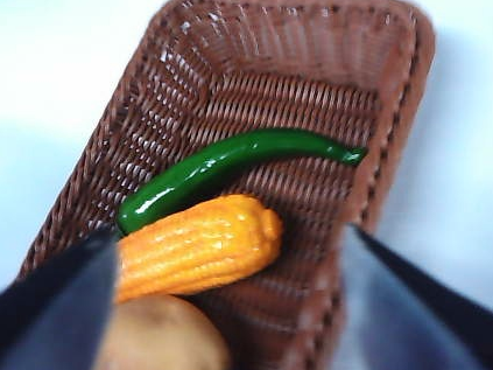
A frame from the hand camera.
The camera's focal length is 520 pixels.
left/right distance from the fingertips to the tan potato
Measure in cm. A rough figure will do. Tell me briefly.
From here, 1 centimeter left.
